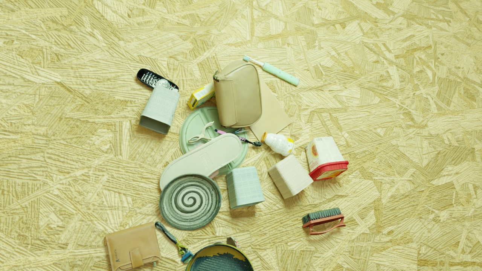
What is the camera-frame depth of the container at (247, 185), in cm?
105.5
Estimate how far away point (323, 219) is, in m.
1.09
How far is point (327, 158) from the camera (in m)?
1.11
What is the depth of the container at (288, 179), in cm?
111.6
